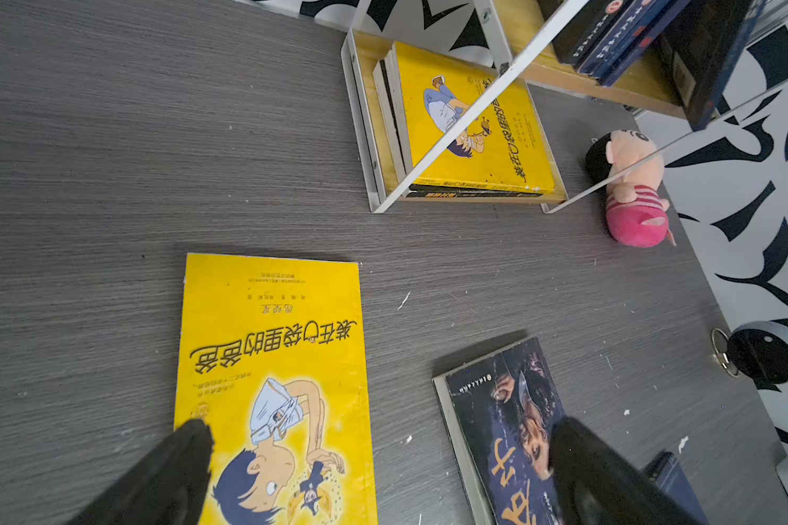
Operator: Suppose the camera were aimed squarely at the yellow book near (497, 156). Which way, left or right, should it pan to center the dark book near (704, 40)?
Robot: right
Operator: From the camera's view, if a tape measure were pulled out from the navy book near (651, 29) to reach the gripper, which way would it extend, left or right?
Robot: left
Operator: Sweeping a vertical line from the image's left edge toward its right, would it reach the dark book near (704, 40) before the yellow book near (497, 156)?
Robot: no
